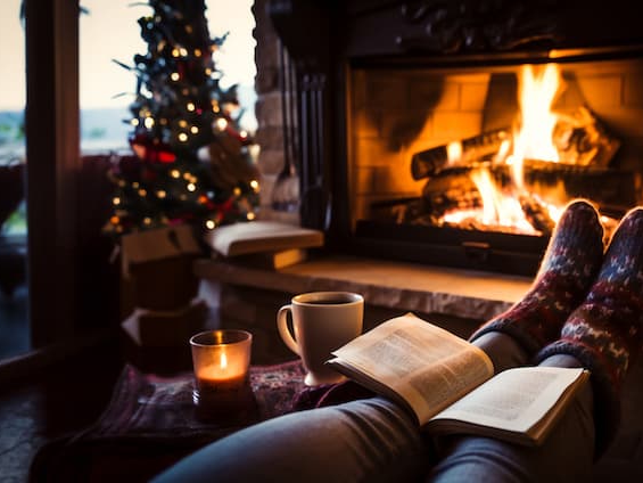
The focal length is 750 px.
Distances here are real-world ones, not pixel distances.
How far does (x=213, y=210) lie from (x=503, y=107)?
969 millimetres

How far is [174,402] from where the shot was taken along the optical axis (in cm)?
100

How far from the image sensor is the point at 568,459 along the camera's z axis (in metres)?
0.81

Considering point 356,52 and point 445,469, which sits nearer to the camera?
point 445,469

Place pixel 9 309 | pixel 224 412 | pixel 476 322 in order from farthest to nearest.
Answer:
pixel 9 309 → pixel 476 322 → pixel 224 412

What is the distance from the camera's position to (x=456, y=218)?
193 centimetres

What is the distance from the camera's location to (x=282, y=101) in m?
2.15

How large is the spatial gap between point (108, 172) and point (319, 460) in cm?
183

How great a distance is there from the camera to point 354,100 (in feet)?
6.60

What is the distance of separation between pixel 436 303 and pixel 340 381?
67 cm

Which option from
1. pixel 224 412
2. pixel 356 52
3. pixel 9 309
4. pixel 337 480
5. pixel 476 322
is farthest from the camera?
pixel 9 309

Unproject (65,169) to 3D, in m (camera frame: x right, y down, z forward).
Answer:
(-0.76, -0.21, 2.22)

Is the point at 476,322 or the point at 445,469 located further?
the point at 476,322

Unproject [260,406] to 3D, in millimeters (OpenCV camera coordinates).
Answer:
(-80, 214, 976)

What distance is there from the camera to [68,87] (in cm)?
220

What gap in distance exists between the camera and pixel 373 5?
1864mm

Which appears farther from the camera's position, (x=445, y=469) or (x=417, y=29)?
(x=417, y=29)

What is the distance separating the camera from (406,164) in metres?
2.03

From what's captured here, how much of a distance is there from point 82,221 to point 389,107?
1023 mm

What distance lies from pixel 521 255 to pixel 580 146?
289 millimetres

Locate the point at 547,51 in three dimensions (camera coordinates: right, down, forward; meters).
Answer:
(0.50, -0.42, 1.67)

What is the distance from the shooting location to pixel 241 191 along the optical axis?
2433 mm

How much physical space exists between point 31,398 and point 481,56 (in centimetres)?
140
